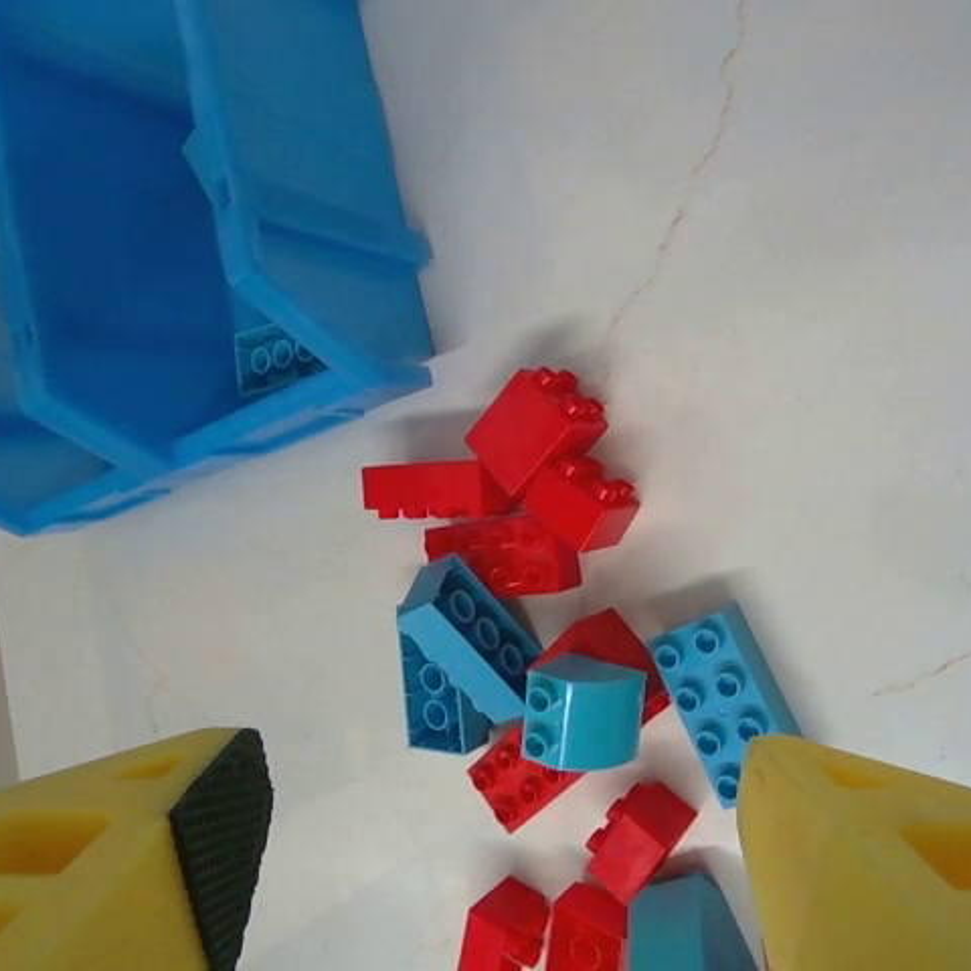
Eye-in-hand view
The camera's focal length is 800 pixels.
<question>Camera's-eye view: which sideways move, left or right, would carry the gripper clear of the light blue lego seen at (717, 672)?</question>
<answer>left</answer>
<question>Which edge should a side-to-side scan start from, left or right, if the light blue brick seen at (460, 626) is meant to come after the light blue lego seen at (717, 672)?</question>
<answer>right</answer>
